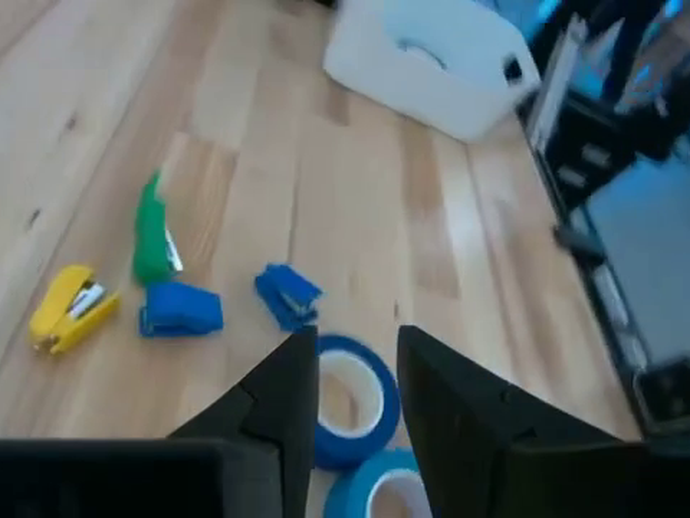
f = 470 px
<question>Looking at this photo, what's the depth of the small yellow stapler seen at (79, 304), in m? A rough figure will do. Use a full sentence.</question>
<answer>In this image, the depth of the small yellow stapler seen at (79, 304) is roughly 0.21 metres.</answer>
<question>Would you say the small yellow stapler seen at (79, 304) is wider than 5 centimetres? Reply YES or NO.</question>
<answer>NO.</answer>
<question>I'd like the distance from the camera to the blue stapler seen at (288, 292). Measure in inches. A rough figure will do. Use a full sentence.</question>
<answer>The depth of the blue stapler seen at (288, 292) is 10 inches.</answer>
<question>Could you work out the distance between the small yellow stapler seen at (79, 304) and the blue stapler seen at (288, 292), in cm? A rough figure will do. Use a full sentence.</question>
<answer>Measured point to point, the small yellow stapler seen at (79, 304) and the blue stapler seen at (288, 292) are 10 centimetres apart.</answer>
